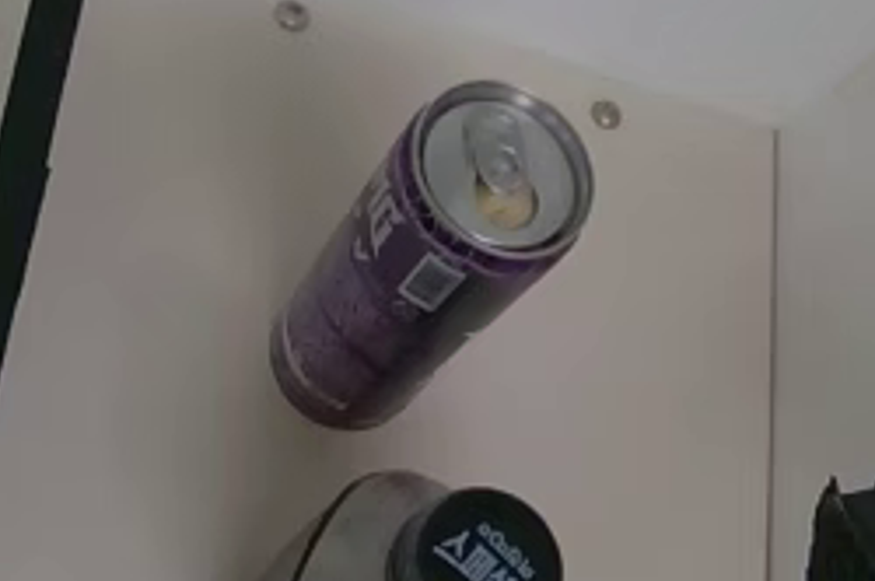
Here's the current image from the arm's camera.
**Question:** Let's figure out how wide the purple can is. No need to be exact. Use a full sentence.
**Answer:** The physical width of the purple can comes out to 5 cm.

